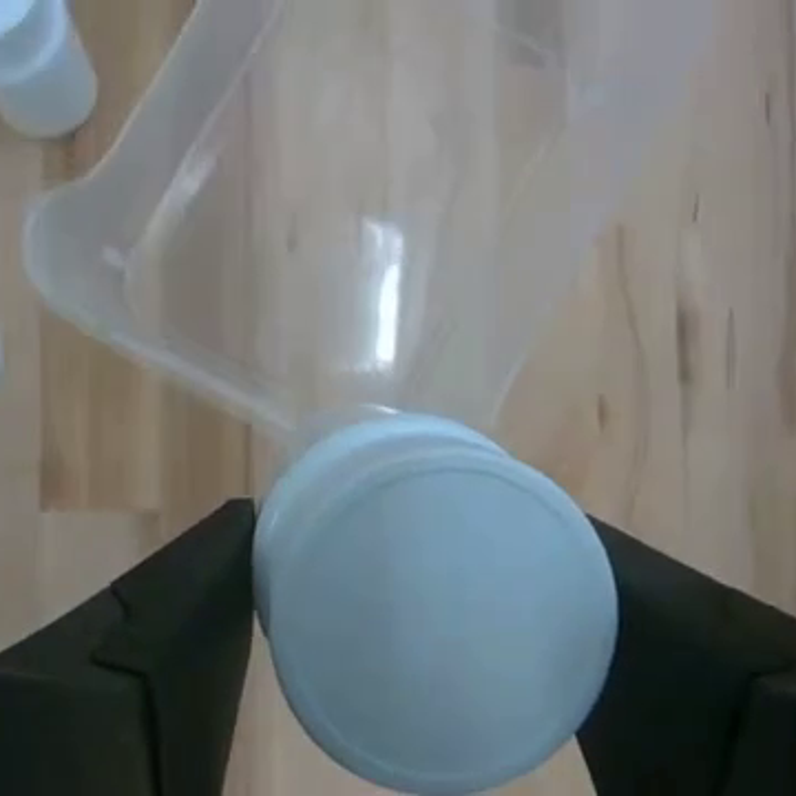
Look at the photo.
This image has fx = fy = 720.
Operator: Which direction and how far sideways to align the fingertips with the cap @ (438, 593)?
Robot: Right 0.1 cm.
